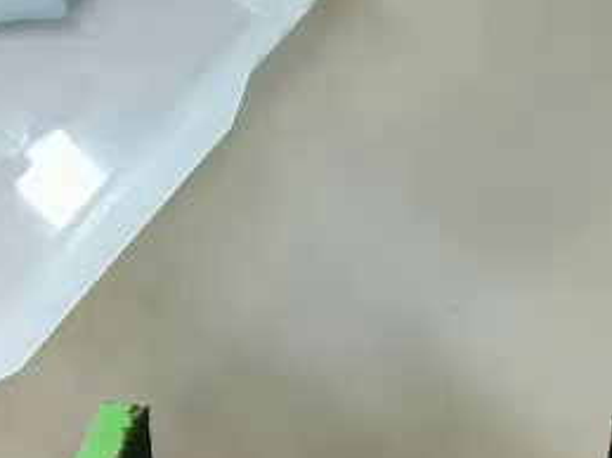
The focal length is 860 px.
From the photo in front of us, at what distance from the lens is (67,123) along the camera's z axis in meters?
0.256

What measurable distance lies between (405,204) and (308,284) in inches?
1.47

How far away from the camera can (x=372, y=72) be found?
258 mm

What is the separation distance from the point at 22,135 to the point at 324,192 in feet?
0.312

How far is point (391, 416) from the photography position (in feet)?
0.822

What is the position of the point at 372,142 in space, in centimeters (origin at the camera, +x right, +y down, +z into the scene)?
(2.0, -2.6, 25.6)

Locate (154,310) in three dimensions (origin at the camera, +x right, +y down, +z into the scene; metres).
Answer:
(-0.045, 0.025, 0.254)

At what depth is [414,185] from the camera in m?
0.256

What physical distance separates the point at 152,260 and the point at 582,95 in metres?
0.141

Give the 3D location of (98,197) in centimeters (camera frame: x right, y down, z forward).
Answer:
(-6.2, -0.9, 25.1)

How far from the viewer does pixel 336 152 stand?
0.841 ft

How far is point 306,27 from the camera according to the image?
260 mm

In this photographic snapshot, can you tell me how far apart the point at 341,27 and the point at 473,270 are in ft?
0.277

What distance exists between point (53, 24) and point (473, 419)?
0.177 metres

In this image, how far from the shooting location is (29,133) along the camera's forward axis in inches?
10.08

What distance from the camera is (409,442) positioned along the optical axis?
25.0 centimetres

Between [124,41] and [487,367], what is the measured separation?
149 mm

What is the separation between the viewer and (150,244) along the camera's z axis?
0.837ft
